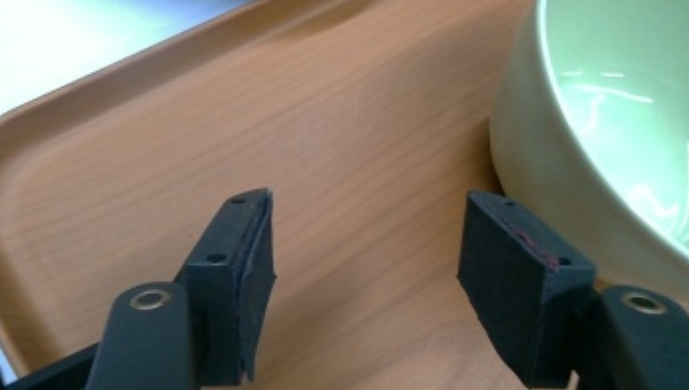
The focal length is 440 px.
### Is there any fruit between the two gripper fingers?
No, nothing is there.

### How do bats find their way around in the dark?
Many bats use echolocation, making high-pitched sounds and listening for the echoes.

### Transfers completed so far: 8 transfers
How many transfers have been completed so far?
So far, 8 transfers have been completed.

### what depth is point 252,19 at
Measure in cm. Reply in plain English.
The distance from the camera to point 252,19 comes out to 16.8 cm.

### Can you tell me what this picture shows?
Two dark gripper fingers are open above a wood-grained tray, with a shiny pale green bowl on the right.

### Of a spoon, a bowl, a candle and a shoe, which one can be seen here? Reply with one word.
Bowl

